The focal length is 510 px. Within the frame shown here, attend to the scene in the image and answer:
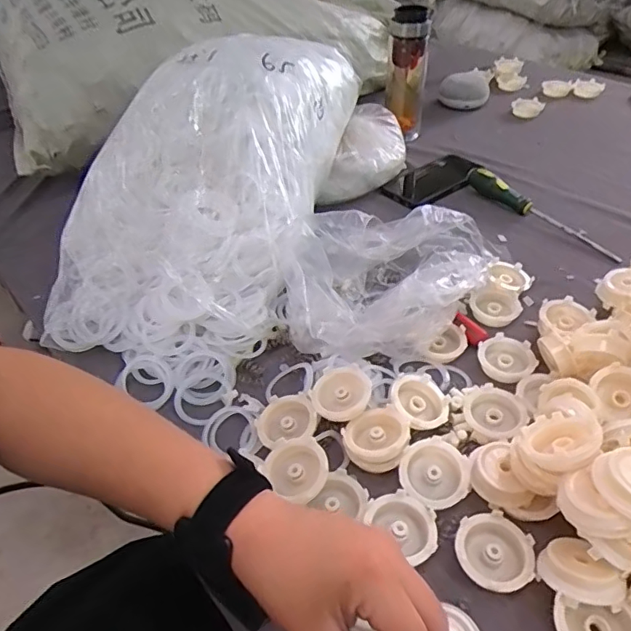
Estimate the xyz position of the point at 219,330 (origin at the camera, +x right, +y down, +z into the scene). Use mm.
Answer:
(-98, 15, 523)

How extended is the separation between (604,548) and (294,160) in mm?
473

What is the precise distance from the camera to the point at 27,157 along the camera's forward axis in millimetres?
723

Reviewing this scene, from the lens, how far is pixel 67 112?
75.1cm

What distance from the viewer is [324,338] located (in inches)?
19.12

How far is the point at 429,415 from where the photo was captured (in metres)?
0.461

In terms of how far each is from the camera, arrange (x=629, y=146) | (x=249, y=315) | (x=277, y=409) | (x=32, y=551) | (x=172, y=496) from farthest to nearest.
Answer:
(x=32, y=551), (x=629, y=146), (x=249, y=315), (x=277, y=409), (x=172, y=496)

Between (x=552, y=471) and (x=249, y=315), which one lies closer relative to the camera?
(x=552, y=471)

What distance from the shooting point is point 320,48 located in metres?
0.710

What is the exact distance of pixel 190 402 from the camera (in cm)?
49.7

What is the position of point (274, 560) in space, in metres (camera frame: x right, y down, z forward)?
(-0.021, 0.124, 0.260)

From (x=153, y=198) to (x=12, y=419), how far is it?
0.311 m

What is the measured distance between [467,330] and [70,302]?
42.6cm

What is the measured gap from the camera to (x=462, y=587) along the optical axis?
36.4cm

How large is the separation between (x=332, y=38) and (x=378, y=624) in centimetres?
92.9

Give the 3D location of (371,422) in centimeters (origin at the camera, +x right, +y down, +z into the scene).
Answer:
(4.9, 9.4, 45.1)

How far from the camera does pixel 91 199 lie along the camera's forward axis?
1.839ft

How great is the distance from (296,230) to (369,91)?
0.606m

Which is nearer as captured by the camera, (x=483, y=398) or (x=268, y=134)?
(x=483, y=398)

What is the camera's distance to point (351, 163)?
71.8 centimetres

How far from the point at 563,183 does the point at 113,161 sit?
0.663 metres

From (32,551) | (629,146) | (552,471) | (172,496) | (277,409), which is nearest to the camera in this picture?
(172,496)

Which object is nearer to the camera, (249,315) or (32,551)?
(249,315)
